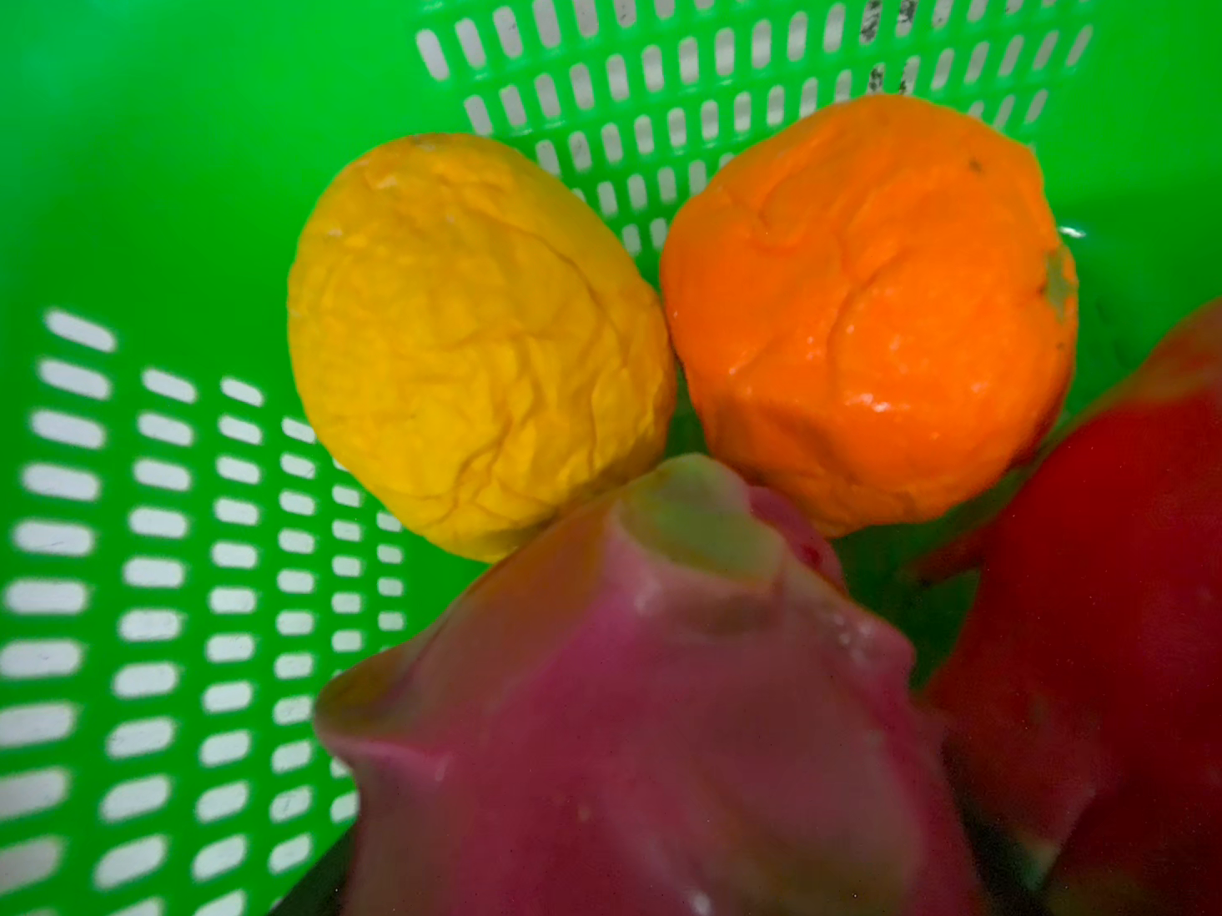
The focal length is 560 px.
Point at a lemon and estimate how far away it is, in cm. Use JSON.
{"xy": [469, 345], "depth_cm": 7.9}
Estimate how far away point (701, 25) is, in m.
0.103
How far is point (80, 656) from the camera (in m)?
0.075
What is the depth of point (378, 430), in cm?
8.3
